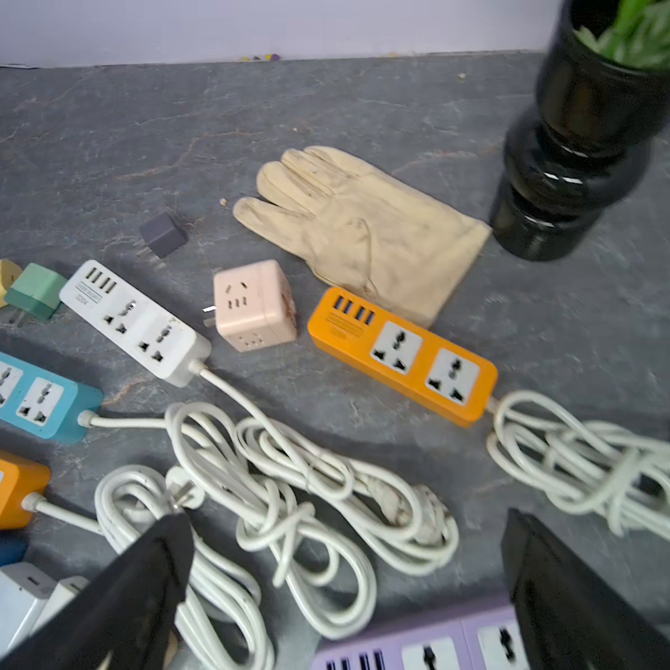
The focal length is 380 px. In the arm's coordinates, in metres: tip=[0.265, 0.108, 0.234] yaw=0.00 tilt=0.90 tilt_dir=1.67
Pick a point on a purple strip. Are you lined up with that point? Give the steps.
Purple strip: pixel (414, 644)
Going straight down, the gripper lands at: (374, 524)
Offset right in the picture ~ 0.024 m
Offset up in the picture ~ -0.068 m
Picture right, in the arm's axes = (cos(yaw), sin(yaw)) = (cos(0.00), sin(0.00)) = (1.000, 0.000)
Picture up, in the arm's axes = (-sin(yaw), cos(yaw)) = (0.000, 1.000)
Move = offset right * picture right + offset up * picture up = 0.024 * (1.000, 0.000) + (-0.068) * (0.000, 1.000) = (0.024, -0.068) m
Target = tip + move = (0.265, 0.108) + (0.024, -0.068) = (0.289, 0.040) m
Distance to move = sqrt(0.024**2 + (-0.068)**2) = 0.072 m
Lined up (within 0.02 m)? 0.072 >= 0.02, so no
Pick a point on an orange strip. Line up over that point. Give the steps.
Orange strip: pixel (403, 354)
Going straight down, the gripper lands at: (374, 524)
Offset right in the picture ~ 0.027 m
Offset up in the picture ~ 0.118 m
Picture right, in the arm's axes = (cos(yaw), sin(yaw)) = (cos(0.00), sin(0.00)) = (1.000, 0.000)
Picture up, in the arm's axes = (-sin(yaw), cos(yaw)) = (0.000, 1.000)
Move = offset right * picture right + offset up * picture up = 0.027 * (1.000, 0.000) + 0.118 * (0.000, 1.000) = (0.027, 0.118) m
Target = tip + move = (0.265, 0.108) + (0.027, 0.118) = (0.292, 0.226) m
Distance to move = sqrt(0.027**2 + 0.118**2) = 0.121 m
Lined up already (within 0.02 m)? 0.121 >= 0.02, so no
